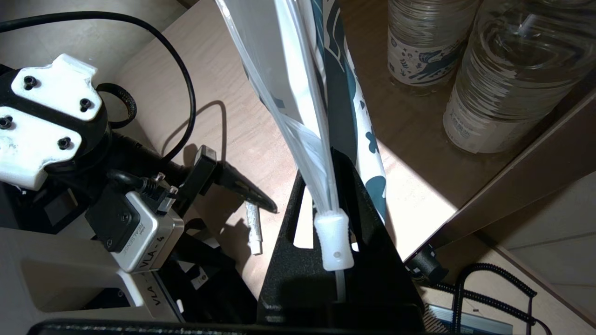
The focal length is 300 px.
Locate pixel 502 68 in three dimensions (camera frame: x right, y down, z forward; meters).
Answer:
(0.121, -0.059, 0.179)

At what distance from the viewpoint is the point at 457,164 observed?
0.957 ft

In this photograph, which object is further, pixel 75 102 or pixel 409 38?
pixel 409 38

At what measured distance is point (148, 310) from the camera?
1.261ft

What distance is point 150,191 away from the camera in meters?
0.191

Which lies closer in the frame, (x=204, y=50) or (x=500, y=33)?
(x=500, y=33)

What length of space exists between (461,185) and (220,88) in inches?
12.08

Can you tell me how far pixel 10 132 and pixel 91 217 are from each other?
6.6 centimetres

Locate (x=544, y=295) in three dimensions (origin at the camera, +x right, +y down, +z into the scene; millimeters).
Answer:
(681, 364, 827)

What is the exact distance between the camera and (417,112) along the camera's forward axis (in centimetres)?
31.9

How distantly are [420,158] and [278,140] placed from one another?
0.509 feet

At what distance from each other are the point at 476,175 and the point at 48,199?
2.214 ft

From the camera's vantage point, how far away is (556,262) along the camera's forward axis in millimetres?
677

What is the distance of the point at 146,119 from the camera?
16.25 inches

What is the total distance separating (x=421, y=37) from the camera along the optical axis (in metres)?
0.244

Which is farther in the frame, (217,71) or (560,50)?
(217,71)

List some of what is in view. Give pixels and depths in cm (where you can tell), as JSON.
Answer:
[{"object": "white zip slider", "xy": [333, 239]}, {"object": "tube", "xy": [252, 223], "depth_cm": 31.9}]

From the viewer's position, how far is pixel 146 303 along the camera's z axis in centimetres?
39.0
